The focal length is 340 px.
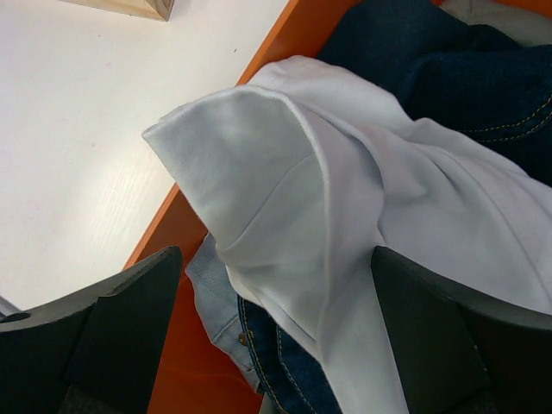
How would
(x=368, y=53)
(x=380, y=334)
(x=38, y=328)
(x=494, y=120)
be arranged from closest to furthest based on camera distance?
(x=38, y=328) < (x=380, y=334) < (x=494, y=120) < (x=368, y=53)

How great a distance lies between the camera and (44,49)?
16.74 inches

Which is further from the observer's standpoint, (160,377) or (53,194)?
(53,194)

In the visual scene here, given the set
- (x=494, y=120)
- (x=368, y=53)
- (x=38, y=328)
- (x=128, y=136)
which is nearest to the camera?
(x=38, y=328)

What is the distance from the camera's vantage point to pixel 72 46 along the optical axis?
0.415 meters

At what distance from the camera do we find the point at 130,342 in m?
0.100

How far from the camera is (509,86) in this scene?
17.6cm

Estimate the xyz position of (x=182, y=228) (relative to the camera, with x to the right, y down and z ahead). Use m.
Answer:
(-0.063, 0.011, 0.218)

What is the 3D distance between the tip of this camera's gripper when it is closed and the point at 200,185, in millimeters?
45

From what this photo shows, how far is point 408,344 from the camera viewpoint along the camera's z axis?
0.110m

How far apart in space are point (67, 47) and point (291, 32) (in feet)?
1.214

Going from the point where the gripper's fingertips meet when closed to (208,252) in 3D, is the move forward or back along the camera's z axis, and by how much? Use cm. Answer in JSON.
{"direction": "forward", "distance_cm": 9.4}

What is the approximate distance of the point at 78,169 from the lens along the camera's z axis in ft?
1.342

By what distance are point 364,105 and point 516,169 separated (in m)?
0.085

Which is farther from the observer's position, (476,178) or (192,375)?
(192,375)

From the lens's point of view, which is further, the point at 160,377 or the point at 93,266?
the point at 93,266

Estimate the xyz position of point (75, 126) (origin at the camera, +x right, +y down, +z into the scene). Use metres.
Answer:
(-0.251, -0.104, 0.412)

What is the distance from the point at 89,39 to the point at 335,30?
0.338m

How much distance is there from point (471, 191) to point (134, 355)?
150mm

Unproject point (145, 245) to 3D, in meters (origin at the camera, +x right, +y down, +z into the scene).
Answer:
(-0.078, 0.020, 0.196)

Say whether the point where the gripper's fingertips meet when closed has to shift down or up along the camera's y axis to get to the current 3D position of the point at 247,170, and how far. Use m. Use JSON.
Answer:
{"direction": "up", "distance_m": 0.037}

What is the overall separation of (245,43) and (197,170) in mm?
270

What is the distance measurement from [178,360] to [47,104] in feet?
1.218

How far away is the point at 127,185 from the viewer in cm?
39.2

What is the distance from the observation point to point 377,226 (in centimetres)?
14.8

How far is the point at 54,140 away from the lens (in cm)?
41.9

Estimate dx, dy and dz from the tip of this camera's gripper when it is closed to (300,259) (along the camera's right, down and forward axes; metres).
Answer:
(0.012, 0.003, 0.008)
